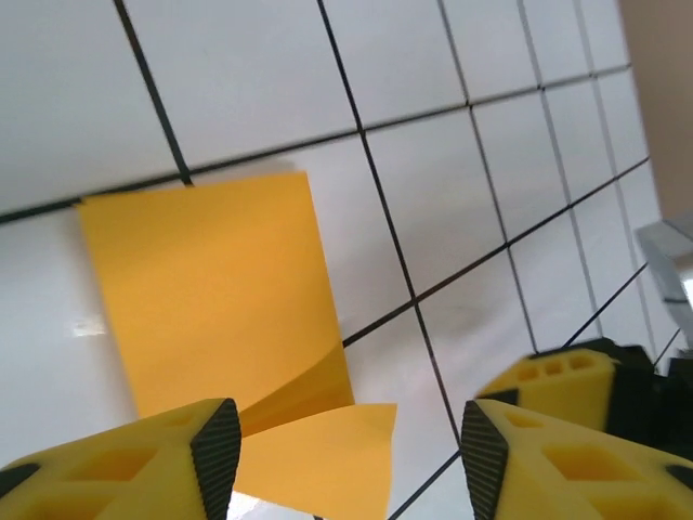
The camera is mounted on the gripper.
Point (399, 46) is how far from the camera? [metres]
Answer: About 0.252 m from the camera.
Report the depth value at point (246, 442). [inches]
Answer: Estimated at 7.2 in.
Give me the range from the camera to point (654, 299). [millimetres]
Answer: Its depth is about 455 mm.
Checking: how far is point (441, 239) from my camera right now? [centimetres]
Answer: It's 26.4 cm away.
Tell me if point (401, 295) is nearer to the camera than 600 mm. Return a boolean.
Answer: true
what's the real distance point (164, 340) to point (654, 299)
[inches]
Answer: That's roughly 19.5 in.
